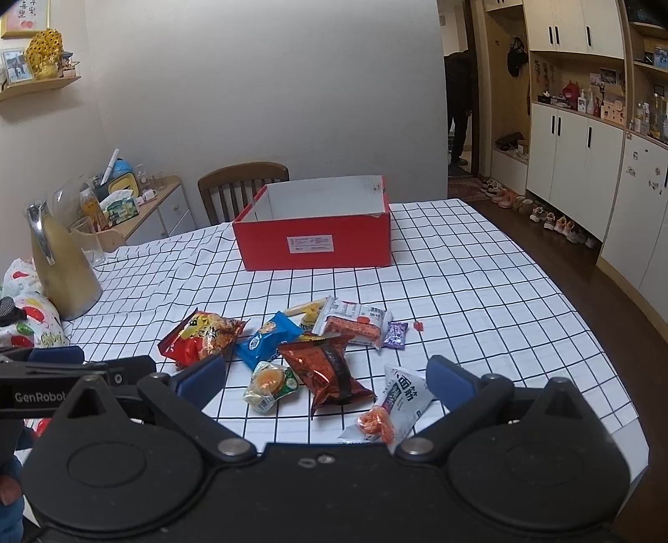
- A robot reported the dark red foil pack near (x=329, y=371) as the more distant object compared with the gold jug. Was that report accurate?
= no
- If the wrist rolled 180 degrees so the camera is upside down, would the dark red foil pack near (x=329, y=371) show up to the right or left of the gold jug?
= left
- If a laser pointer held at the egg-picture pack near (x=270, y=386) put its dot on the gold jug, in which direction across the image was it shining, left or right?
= left
